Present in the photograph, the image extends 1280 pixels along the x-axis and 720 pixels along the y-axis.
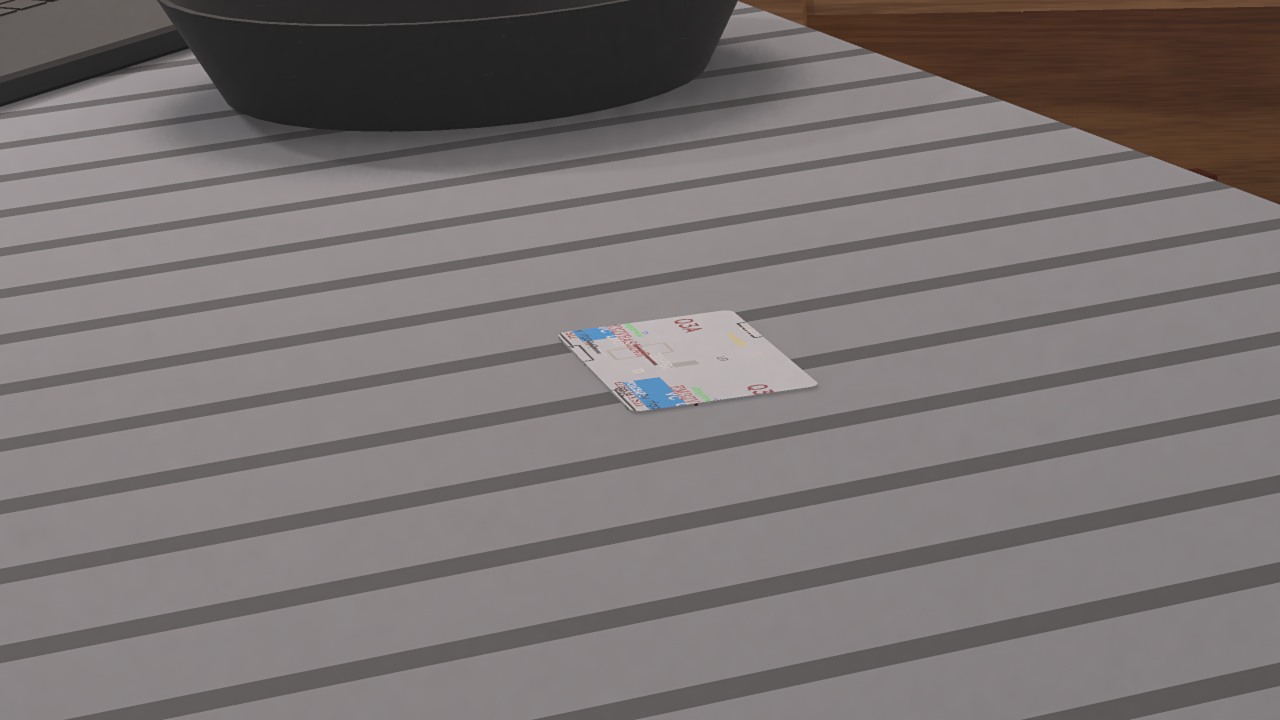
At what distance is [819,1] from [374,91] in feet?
4.24

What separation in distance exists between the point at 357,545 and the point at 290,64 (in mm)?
470

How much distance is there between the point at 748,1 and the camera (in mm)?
2587

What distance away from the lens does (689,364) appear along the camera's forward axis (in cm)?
102.3

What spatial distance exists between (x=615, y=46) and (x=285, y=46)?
0.12 meters

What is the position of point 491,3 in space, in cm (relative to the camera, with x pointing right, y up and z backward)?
(-6.3, 15.0, -151.9)

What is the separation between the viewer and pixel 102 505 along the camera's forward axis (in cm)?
93.6

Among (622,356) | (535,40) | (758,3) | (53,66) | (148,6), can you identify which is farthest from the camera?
(758,3)

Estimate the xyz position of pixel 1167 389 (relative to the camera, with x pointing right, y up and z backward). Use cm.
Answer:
(14.3, -0.8, -97.5)

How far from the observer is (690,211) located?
3.925ft

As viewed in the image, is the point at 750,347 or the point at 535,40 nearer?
the point at 750,347

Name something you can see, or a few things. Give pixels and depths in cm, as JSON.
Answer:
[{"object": "card", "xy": [685, 361], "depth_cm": 102.6}]

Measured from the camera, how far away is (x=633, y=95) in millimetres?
1359

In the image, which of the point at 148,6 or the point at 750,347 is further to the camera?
the point at 148,6

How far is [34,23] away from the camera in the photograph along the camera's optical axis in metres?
1.53

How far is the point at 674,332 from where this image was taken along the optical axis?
3.462 feet

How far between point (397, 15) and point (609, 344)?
49.6 cm

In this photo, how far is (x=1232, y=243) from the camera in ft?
3.66
